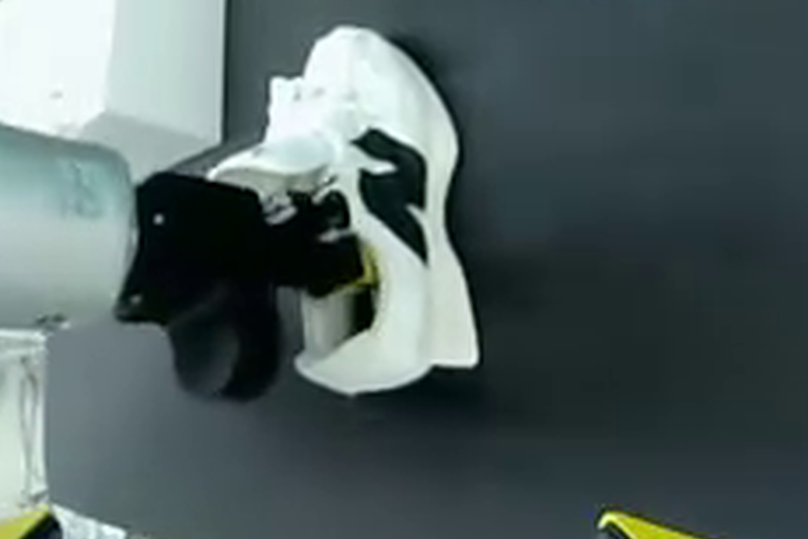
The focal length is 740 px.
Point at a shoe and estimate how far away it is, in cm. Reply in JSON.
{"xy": [365, 138], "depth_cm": 50.0}
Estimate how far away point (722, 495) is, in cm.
36.9
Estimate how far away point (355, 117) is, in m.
0.503
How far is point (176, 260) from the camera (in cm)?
36.3
